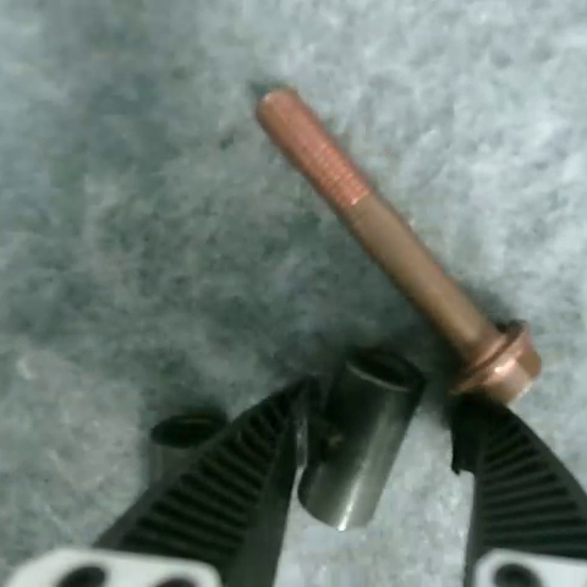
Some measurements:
Quick question, how long is the dark sleeve at (365, 434)? Give it in m. Return JSON.

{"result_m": 0.039}

Not the length, the width: how wide is the dark sleeve at (365, 434)? Give it in m. Return JSON.

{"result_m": 0.017}

